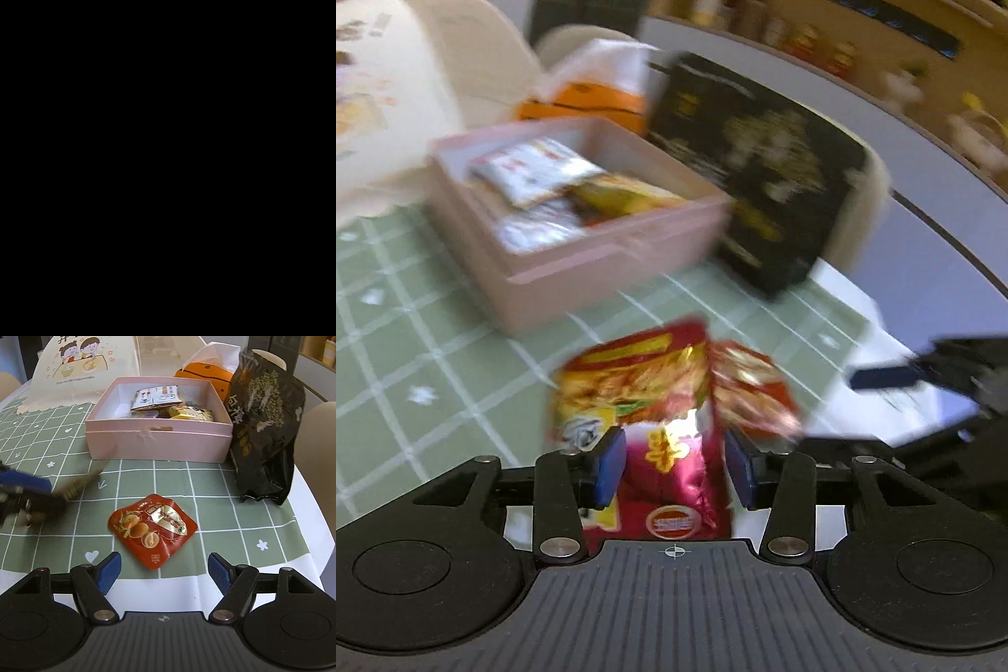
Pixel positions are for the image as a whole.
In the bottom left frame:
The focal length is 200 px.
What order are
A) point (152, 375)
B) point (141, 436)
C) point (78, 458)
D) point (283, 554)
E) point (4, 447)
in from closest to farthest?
point (283, 554) < point (141, 436) < point (78, 458) < point (4, 447) < point (152, 375)

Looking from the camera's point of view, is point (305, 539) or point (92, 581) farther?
point (305, 539)

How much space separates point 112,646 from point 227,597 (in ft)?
0.144

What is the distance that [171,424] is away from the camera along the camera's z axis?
24.1cm

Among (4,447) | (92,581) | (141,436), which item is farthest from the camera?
(4,447)

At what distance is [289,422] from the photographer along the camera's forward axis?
0.158 meters

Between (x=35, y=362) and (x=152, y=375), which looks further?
(x=35, y=362)

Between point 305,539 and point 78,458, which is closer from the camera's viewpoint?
point 305,539

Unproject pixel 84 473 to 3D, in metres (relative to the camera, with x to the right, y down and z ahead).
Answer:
(-0.119, -0.043, 0.266)

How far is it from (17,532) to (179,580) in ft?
0.678

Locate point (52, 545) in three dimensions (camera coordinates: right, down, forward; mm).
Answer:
(-130, 46, 198)

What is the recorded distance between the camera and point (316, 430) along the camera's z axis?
46.5 cm

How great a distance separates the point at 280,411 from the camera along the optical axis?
0.172m

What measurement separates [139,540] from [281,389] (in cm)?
21.7

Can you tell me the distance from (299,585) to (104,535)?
189mm

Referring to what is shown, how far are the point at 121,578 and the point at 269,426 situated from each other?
0.225 metres

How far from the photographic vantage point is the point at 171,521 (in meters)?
0.207

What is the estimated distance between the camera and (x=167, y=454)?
27.8cm

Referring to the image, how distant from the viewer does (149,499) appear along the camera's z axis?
0.229 metres

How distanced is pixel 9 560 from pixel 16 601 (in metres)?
0.188

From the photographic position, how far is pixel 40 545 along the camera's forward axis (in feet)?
0.640

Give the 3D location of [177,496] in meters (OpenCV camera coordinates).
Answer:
(0.012, -0.009, 0.247)

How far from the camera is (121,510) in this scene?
0.217m
